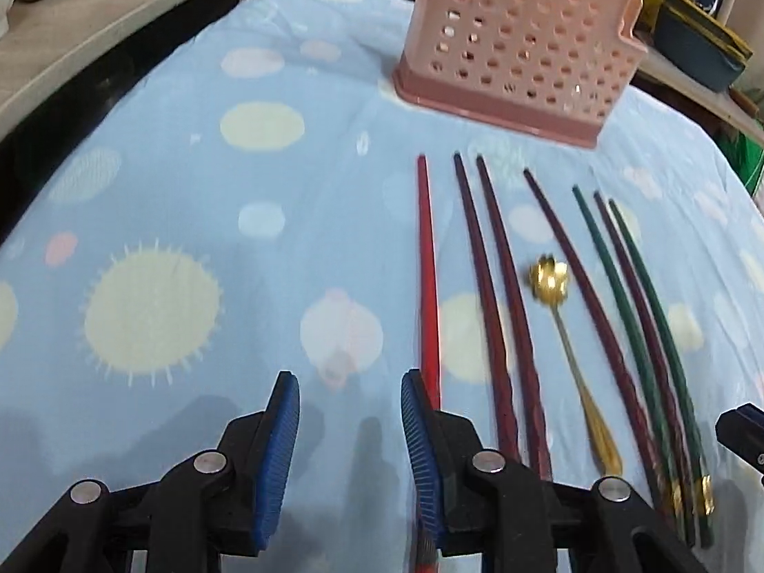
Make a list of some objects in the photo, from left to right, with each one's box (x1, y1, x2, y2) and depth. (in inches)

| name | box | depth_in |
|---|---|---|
| dark red chopstick | [454, 153, 521, 463] | 6.7 |
| dark red chopstick | [476, 156, 552, 480] | 6.3 |
| dark red chopstick | [524, 169, 669, 515] | 6.5 |
| gold spoon | [529, 255, 623, 476] | 8.0 |
| green chopstick | [572, 185, 692, 542] | 7.3 |
| dark red chopstick | [594, 192, 696, 547] | 7.2 |

